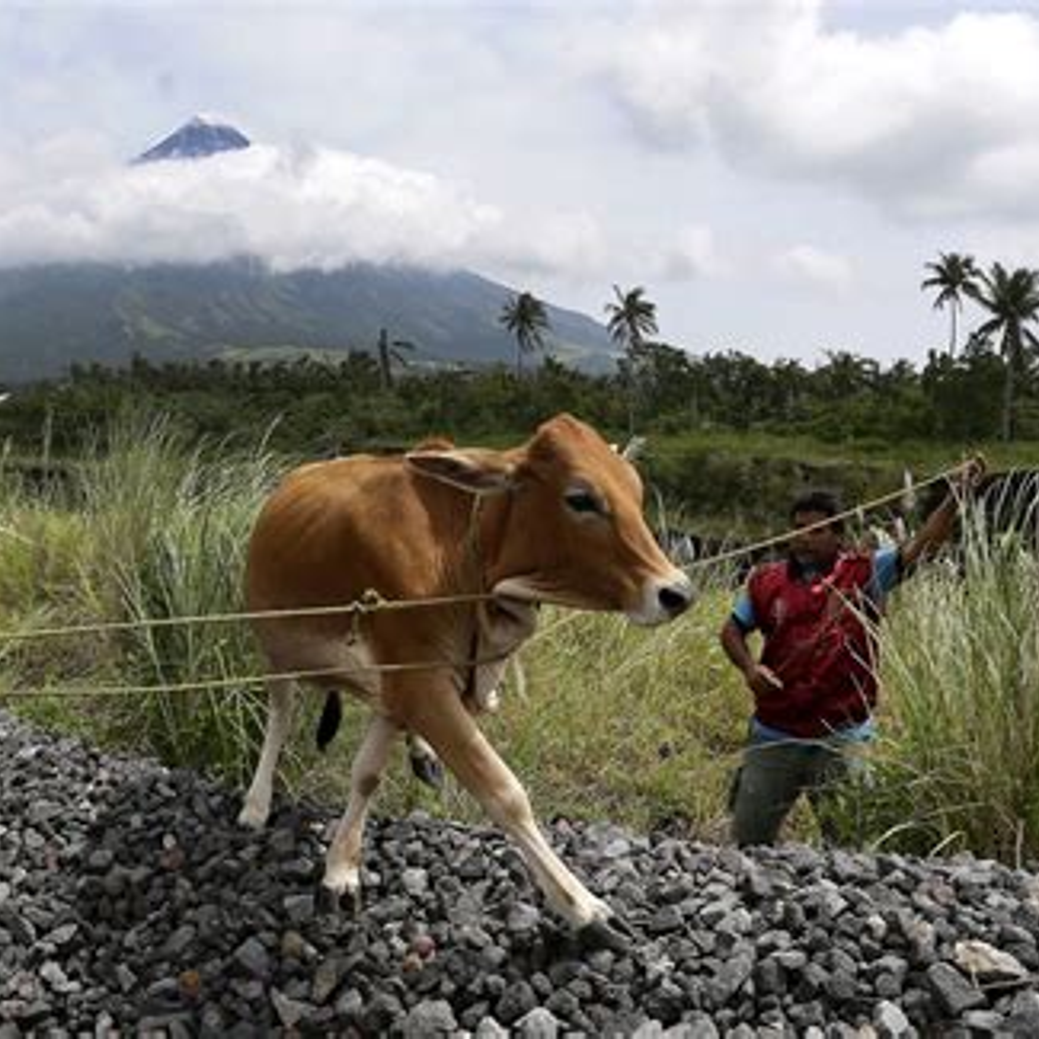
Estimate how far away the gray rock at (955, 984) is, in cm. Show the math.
Endpoints: (930, 965), (975, 1008)
Real size: about 13.3 cm
Size in pixels = sqrt((975 - 930)^2 + (1008 - 965)^2) = 62 px
Focal length: about 1280 px
Depth = focal length * real size / size in pixels = 1280 * 13.3 / 62 = 274.6 cm
